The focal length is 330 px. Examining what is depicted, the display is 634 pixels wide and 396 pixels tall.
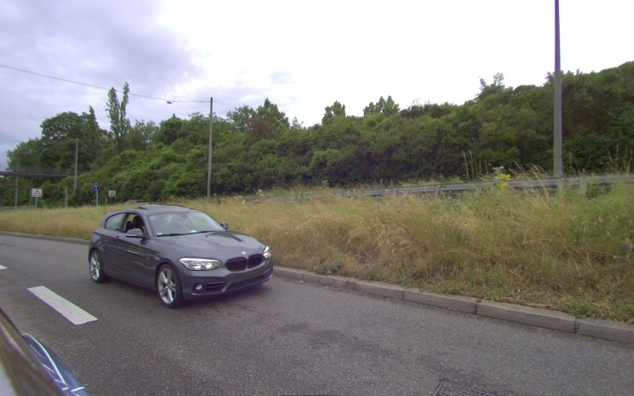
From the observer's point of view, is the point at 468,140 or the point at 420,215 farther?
the point at 468,140

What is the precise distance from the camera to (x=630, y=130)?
16.6m

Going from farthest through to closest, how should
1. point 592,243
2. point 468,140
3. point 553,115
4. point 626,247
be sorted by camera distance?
point 468,140 → point 553,115 → point 592,243 → point 626,247

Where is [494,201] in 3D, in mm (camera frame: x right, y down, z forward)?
(4084, 93, 7383)

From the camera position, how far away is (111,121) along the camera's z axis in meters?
64.3

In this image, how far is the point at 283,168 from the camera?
3105 cm

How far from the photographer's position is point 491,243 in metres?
5.15

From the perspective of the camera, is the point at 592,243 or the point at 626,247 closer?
the point at 626,247

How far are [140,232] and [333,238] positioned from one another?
3954 millimetres

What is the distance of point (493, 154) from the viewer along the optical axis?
20.2 metres

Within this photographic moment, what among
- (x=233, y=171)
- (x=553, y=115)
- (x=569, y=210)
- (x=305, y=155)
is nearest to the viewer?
(x=569, y=210)

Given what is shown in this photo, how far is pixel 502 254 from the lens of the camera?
16.7 feet

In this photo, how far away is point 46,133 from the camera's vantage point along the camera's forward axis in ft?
262

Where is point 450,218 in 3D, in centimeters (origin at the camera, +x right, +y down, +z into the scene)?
(261, 41, 621)

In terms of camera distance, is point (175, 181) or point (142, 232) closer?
point (142, 232)

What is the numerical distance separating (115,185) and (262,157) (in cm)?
2631

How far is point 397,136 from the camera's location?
24695mm

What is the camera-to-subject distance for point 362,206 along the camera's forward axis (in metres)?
8.32

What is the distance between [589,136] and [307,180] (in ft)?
65.7

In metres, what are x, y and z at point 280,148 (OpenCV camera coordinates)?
(-3.39, -5.14, 35.73)

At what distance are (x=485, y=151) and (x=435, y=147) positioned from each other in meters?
3.64

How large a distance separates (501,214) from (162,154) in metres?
57.8

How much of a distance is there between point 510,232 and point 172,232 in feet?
18.9
